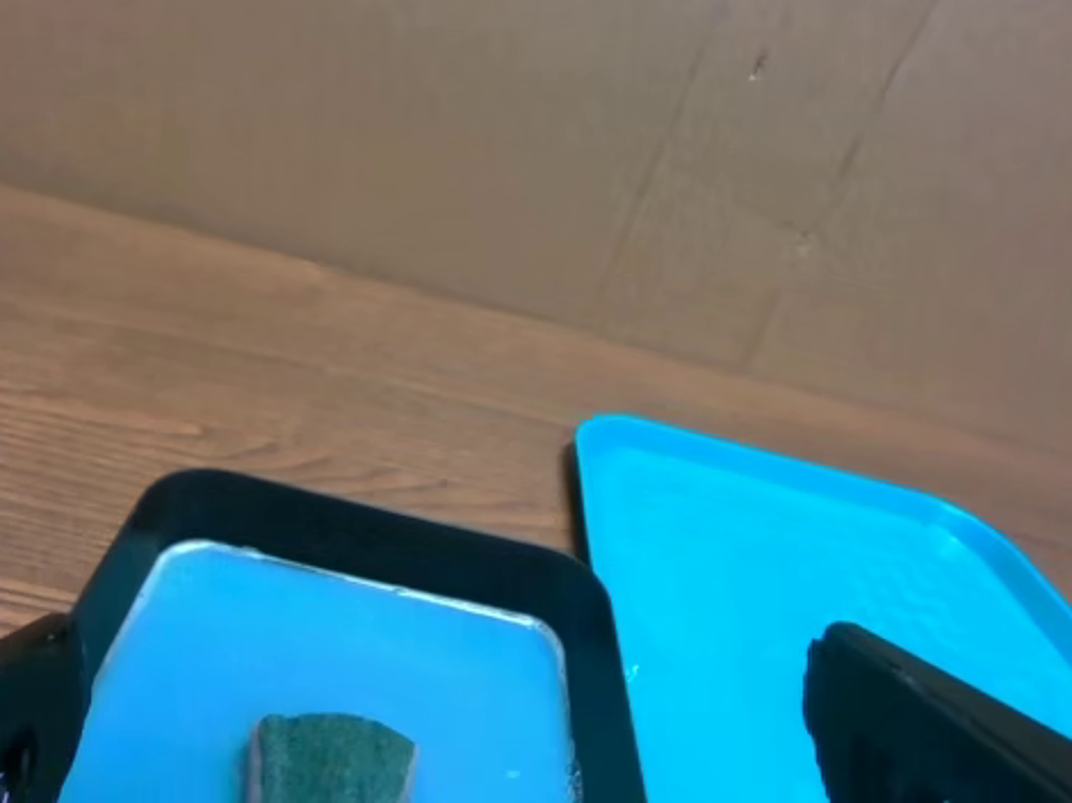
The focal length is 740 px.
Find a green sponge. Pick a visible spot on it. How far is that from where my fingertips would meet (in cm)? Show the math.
Where the fingertips would meet: pixel (442, 656), depth ≈ 9.5 cm
Green sponge: pixel (329, 760), depth ≈ 22.7 cm
Forward = object depth - fingertip depth = 22.7 - 9.5 = 13.2 cm
Right of the fingertips ≈ -3.6 cm
Down from the fingertips ≈ 7.9 cm
Total distance = sqrt(forward^2 + right^2 + down^2) = sqrt(13.2^2 + (-3.6)^2 + 7.9^2) = 15.8 cm
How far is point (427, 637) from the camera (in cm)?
30.4
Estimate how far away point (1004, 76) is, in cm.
53.7
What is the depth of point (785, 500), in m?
0.478
